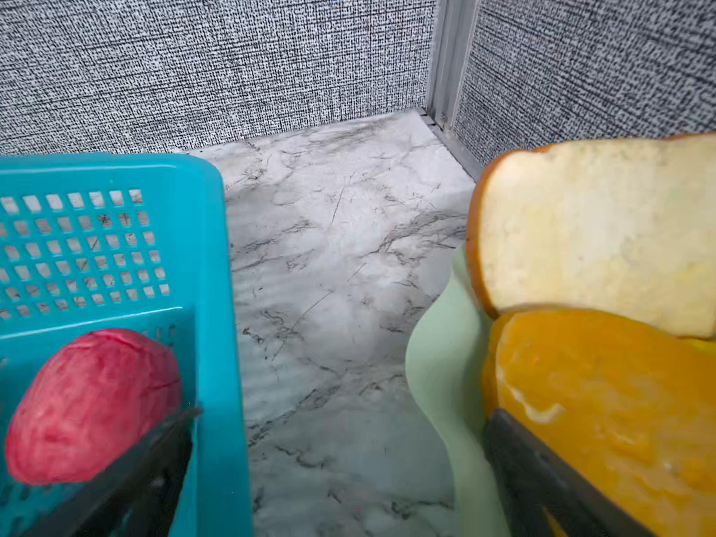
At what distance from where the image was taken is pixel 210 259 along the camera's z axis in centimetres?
13.7

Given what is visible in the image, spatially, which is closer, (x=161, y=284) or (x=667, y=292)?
(x=667, y=292)

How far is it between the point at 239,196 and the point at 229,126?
112 millimetres

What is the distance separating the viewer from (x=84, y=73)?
30.4 cm

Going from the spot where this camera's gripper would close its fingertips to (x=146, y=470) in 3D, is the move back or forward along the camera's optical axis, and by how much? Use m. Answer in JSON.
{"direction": "back", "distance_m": 0.023}

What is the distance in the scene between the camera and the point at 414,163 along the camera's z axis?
349 mm

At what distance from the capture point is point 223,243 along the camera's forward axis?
14.4cm

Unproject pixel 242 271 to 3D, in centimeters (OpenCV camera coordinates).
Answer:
(-9.9, 0.2, 25.0)

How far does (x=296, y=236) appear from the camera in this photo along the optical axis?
27.6cm

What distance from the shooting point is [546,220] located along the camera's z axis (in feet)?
0.45

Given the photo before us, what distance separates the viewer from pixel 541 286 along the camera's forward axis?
143 mm

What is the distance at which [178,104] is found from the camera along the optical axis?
0.34m

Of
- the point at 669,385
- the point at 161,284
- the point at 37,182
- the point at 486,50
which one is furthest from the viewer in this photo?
the point at 486,50

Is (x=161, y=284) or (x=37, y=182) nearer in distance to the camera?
(x=37, y=182)

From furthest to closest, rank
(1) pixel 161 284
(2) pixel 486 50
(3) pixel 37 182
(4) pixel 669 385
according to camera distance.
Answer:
(2) pixel 486 50 > (1) pixel 161 284 > (3) pixel 37 182 > (4) pixel 669 385

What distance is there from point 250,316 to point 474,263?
15.8cm

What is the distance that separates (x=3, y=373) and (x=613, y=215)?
0.34 m

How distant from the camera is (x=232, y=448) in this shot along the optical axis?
9.5 centimetres

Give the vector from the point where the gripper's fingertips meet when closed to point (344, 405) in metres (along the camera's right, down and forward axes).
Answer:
(-0.003, 0.027, 0.084)

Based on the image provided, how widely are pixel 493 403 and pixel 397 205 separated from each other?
0.21m

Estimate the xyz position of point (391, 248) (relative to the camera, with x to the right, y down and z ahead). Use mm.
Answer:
(28, -17, 260)

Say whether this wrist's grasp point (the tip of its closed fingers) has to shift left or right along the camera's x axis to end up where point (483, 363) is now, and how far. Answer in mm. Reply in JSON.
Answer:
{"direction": "right", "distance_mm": 60}

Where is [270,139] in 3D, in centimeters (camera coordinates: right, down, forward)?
(-11.9, -16.1, 39.2)

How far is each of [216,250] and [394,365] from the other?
125 millimetres

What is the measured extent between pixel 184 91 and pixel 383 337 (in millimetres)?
350

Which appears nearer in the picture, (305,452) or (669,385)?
(669,385)

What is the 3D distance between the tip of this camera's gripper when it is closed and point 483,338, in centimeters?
8.2
